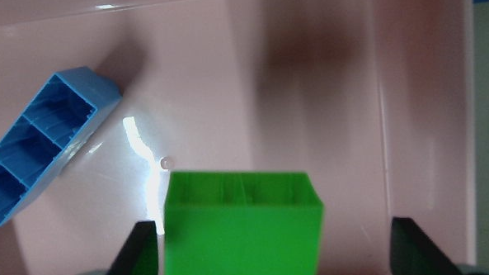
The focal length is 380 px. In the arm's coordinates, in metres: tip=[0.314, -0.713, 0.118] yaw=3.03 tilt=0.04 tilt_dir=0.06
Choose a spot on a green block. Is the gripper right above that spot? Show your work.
Green block: pixel (242, 225)
Where the gripper would land: (272, 230)
Offset right in the image ≈ -0.011 m
Offset up in the image ≈ 0.010 m
Image right, in the arm's axes = (cos(yaw), sin(yaw)) = (cos(3.03), sin(3.03)) = (-0.994, 0.111)
Image up, in the arm's axes = (-sin(yaw), cos(yaw)) = (-0.111, -0.994)
Move = offset right × image right + offset up × image up = -0.011 × (-0.994, 0.111) + 0.010 × (-0.111, -0.994) = (0.010, -0.011) m
Target = tip + move = (0.314, -0.713) + (0.010, -0.011) = (0.324, -0.724) m
Distance to move = √(0.010² + (-0.011)²) = 0.015 m
Lined up (within 0.02 m)? 0.015 < 0.02, so yes
